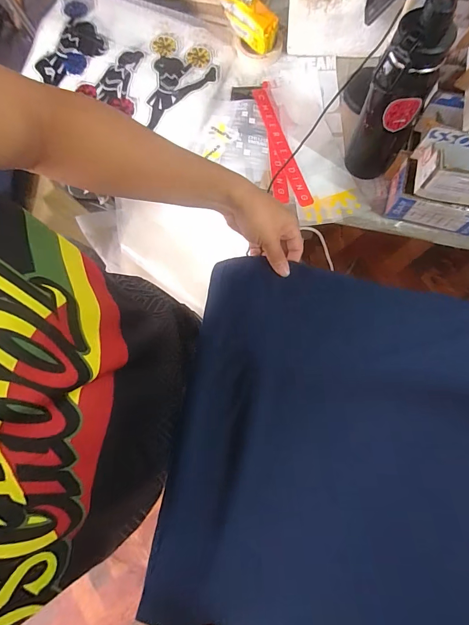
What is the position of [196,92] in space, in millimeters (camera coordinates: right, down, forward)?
(-74, -444, 664)

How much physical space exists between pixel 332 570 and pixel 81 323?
0.41m

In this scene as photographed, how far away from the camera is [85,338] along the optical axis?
0.839 ft

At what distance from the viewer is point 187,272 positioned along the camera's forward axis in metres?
1.11

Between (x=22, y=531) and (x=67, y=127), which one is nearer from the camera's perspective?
(x=22, y=531)

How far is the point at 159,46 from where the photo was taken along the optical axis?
0.69 metres

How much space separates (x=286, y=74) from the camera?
26.30 inches

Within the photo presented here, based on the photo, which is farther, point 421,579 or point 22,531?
point 421,579

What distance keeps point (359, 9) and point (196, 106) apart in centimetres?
34.3

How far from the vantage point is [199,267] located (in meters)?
1.11

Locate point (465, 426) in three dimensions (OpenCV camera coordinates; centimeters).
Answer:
(29.3, 14.3, 41.0)

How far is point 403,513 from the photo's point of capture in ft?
1.38

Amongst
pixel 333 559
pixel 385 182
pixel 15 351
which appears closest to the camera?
pixel 15 351

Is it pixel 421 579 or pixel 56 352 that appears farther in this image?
pixel 421 579

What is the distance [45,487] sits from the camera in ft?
0.78

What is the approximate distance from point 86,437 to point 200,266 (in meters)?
0.87

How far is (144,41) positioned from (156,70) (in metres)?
0.07

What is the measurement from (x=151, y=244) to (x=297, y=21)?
695 millimetres

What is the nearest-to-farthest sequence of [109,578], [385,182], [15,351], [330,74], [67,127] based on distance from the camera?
1. [15,351]
2. [67,127]
3. [385,182]
4. [330,74]
5. [109,578]

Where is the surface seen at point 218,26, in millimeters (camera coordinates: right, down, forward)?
(-33, -630, 716)

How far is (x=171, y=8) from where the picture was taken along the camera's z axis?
0.71 meters

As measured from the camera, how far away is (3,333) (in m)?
0.19

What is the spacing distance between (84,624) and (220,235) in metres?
1.38
